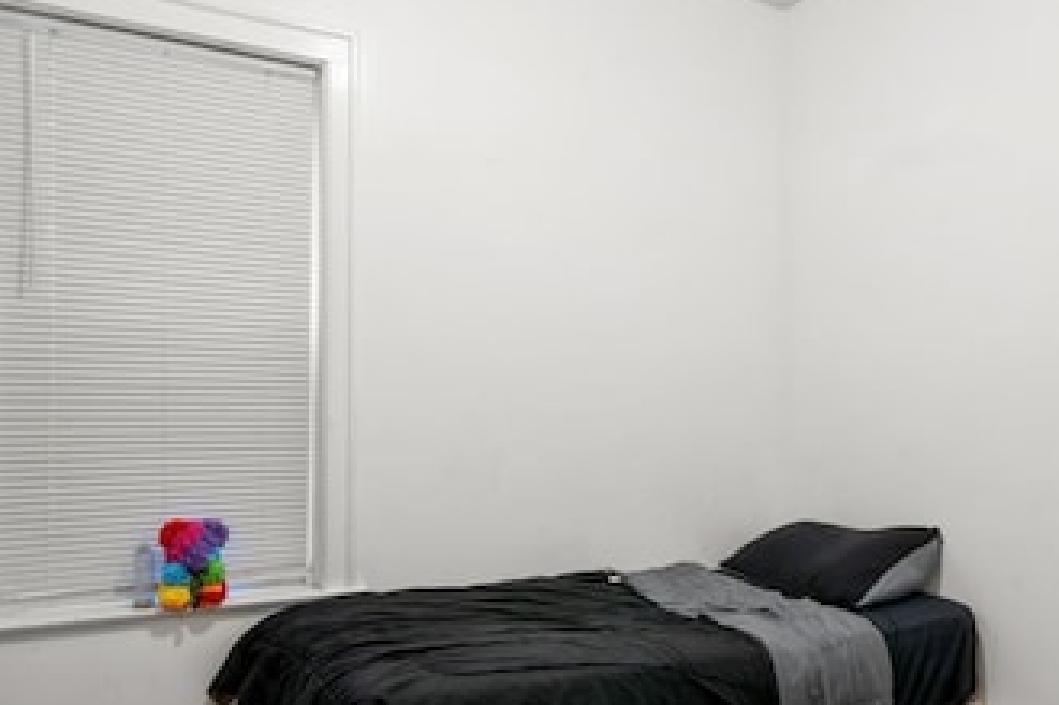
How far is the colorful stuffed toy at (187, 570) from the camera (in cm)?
275.1
